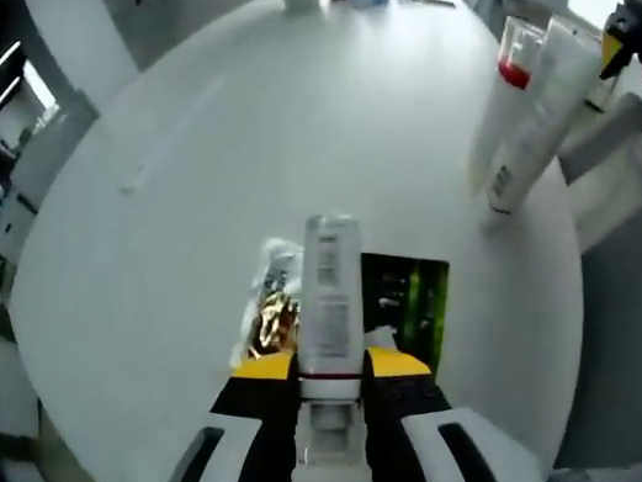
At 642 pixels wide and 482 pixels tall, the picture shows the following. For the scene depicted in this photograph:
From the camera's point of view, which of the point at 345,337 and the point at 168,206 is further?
the point at 168,206

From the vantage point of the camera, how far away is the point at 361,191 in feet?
0.784

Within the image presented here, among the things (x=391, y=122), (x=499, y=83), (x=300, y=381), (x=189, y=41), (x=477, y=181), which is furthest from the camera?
(x=189, y=41)

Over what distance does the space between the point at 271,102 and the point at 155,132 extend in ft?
0.764

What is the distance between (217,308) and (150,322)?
8.5cm

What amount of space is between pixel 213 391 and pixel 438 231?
0.769 feet

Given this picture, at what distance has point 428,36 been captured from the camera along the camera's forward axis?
1.304ft

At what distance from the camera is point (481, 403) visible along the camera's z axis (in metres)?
0.142

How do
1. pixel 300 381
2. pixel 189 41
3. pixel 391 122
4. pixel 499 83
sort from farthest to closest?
pixel 189 41 > pixel 391 122 > pixel 499 83 > pixel 300 381

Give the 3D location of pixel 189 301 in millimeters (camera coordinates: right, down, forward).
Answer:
(-124, 57, 219)

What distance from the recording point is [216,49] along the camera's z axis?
21.16 inches

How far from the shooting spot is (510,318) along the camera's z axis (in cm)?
16.5

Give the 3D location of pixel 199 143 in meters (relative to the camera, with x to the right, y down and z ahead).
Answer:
(-0.173, -0.138, 0.324)

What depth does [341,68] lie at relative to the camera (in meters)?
0.354

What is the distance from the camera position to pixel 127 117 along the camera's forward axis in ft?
1.520

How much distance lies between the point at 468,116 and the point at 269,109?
268 mm

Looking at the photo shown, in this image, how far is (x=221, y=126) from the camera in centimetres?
33.2

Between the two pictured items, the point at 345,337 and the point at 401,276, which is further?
the point at 401,276

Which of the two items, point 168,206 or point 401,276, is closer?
point 401,276

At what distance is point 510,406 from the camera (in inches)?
5.27

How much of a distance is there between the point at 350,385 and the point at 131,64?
303.4cm

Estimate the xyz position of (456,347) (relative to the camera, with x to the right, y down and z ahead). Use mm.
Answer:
(102, 80, 166)

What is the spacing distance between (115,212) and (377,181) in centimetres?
36.9
